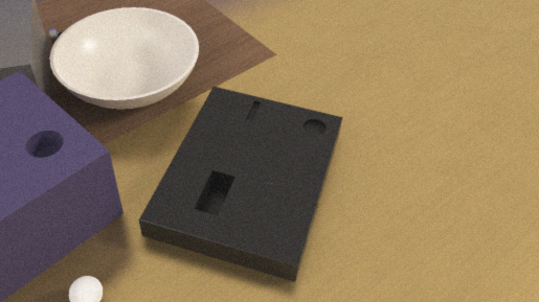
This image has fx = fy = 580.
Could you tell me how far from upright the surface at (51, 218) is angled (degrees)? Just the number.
0
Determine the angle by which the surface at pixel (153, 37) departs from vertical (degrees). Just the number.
42
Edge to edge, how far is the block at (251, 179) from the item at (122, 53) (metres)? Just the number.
0.025
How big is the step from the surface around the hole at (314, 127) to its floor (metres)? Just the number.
0.004
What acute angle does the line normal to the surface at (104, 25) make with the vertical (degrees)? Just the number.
62
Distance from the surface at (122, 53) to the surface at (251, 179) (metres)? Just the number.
0.220
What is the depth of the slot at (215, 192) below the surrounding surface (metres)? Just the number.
0.017
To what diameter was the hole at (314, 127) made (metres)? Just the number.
0.020
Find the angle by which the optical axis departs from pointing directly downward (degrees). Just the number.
41
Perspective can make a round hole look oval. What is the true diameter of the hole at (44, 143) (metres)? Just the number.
0.026
